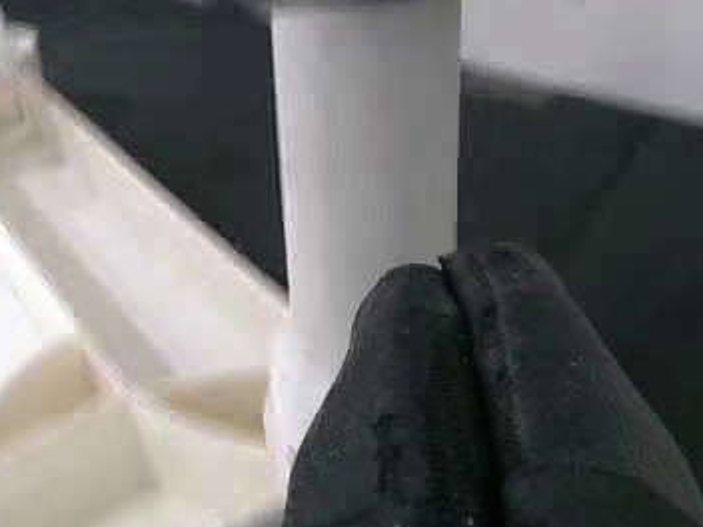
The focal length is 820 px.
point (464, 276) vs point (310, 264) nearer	point (464, 276)
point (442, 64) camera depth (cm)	16.4
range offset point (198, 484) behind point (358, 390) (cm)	13.4
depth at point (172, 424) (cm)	20.5
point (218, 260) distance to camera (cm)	26.9
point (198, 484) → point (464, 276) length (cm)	13.9
